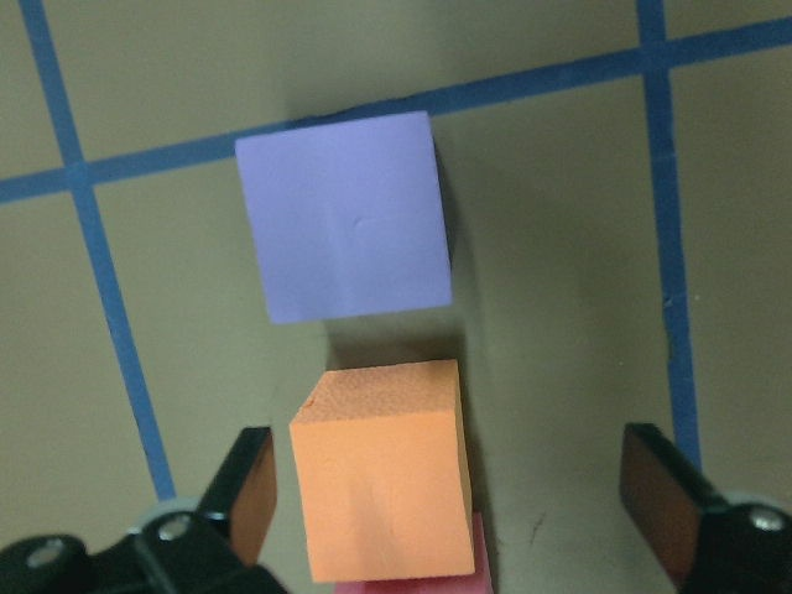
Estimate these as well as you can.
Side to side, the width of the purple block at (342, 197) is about 2.4 in.
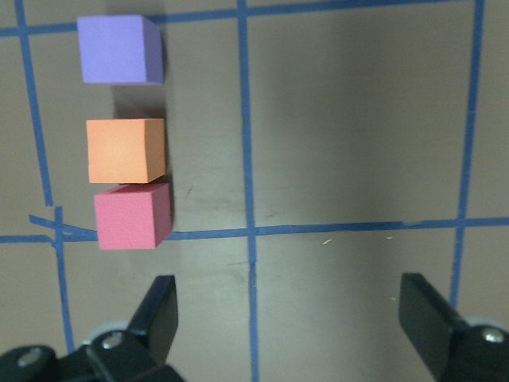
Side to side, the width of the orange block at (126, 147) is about 3.1 in.
